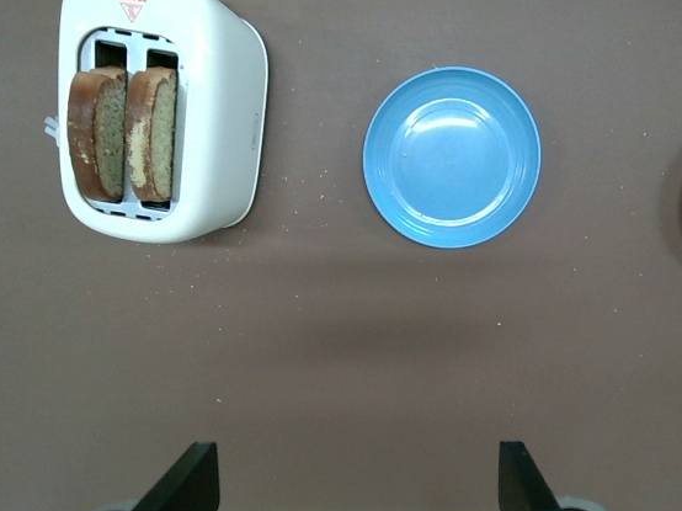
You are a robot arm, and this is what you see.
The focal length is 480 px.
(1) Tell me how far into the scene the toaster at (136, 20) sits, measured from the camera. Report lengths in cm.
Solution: It's about 37.2 cm away.
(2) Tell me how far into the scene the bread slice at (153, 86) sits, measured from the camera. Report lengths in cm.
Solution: It's about 35.3 cm away.
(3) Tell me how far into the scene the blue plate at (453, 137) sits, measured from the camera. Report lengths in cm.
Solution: It's about 54.3 cm away.
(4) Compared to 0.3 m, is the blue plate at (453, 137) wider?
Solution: no
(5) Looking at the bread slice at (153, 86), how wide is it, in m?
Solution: Best guess: 0.037 m.
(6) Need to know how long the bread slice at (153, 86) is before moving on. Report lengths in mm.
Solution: Estimated 101 mm.
